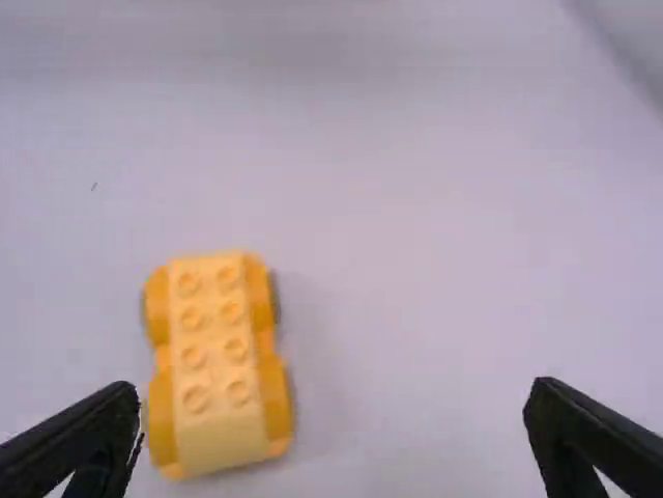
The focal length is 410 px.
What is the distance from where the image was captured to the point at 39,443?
0.07m

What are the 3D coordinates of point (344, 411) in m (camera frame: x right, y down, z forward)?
(0.006, 0.077, 0.199)

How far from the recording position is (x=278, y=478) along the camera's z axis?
0.18 meters

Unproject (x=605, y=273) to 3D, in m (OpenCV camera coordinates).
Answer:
(0.183, 0.013, 0.270)

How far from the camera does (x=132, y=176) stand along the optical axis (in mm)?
249

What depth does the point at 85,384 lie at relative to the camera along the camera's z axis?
7.36 inches

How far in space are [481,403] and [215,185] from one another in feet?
0.65

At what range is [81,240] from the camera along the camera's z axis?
8.76 inches

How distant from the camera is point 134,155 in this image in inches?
10.13

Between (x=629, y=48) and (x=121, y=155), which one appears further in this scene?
(x=629, y=48)

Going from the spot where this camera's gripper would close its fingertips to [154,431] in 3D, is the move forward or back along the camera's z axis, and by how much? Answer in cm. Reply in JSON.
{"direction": "forward", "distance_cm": 5.7}

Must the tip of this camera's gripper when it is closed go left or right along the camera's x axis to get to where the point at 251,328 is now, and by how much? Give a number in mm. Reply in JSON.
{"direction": "left", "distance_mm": 36}

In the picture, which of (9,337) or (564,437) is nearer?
(564,437)

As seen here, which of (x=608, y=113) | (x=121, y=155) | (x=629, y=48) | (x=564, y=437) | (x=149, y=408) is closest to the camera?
(x=564, y=437)

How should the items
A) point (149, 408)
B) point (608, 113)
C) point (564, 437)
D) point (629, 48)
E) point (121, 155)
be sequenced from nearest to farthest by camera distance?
point (564, 437) → point (149, 408) → point (121, 155) → point (608, 113) → point (629, 48)

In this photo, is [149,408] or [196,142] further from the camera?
[196,142]

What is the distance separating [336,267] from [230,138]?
119 millimetres

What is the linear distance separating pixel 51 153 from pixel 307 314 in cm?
18.8

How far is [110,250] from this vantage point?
0.22 m

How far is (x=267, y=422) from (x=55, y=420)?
0.10 metres

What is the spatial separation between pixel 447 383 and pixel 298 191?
0.14m

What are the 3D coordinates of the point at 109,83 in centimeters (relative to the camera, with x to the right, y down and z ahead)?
(-15.9, -12.1, 28.6)

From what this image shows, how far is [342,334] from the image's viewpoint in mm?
218

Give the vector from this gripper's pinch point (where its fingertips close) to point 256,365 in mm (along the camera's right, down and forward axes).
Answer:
(-32, 11, 70)

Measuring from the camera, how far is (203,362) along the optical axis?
0.16 meters

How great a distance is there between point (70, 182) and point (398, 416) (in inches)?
9.02

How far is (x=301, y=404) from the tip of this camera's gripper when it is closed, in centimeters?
11.0
